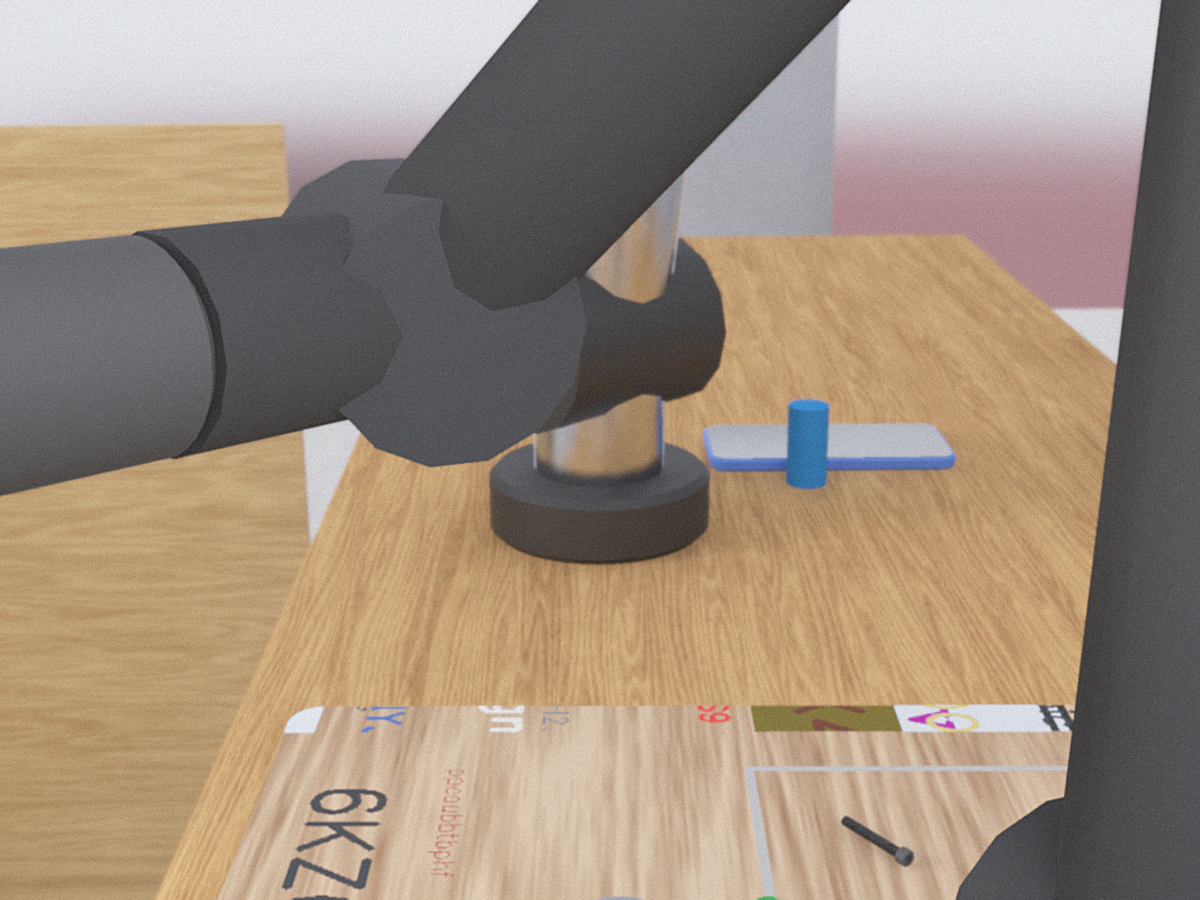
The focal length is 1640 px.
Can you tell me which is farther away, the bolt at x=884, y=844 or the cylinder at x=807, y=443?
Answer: The cylinder
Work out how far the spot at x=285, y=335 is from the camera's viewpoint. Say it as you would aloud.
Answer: Thirty-two centimetres
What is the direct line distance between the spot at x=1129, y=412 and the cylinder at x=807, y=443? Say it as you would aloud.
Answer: Sixty-six centimetres
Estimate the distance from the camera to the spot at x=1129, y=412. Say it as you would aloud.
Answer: Twenty-eight centimetres
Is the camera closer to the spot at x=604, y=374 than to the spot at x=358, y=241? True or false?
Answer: False
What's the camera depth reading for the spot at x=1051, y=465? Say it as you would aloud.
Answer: One hundred centimetres
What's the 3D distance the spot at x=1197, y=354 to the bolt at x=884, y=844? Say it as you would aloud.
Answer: Thirty-five centimetres
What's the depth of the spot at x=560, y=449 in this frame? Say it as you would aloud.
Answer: Eighty-six centimetres
